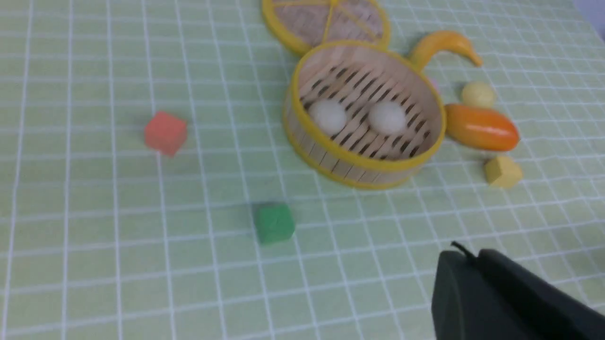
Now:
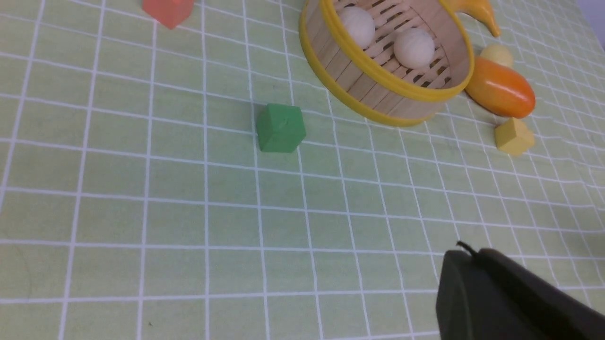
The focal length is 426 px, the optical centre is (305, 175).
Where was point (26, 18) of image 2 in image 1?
[59, 180]
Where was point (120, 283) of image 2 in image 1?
out of view
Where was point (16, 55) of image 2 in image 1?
[56, 213]
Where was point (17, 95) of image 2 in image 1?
[62, 247]
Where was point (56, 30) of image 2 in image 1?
[84, 184]
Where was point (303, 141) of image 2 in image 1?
[298, 226]
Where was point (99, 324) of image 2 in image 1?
out of view
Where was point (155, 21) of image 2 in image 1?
[158, 153]
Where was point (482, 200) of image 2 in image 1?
[477, 241]
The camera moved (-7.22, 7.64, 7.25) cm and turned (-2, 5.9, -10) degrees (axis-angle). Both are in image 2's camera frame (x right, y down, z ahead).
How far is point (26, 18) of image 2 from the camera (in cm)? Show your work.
Match in image 1: (59, 180)
Lens distortion: small
With the camera's turn undone = (59, 180) rotated by (2, -5.9, 10) degrees = (1, 115)
Parallax in y = 115 − 18 = 97 px
Pixels from centre = 115 − 175 = -60 px
Depth = (focal length × move down − pixels from centre × move ahead) ÷ parallax = (426 × 7.64 − (-60) × 7.25) ÷ 97 = (3254.64 − (-435)) ÷ 97 = 3689.64 ÷ 97 = 38.0 cm
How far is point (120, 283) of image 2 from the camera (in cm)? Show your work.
Match in image 1: out of view, so can't triangulate
Estimated depth ≈ 31.5 cm
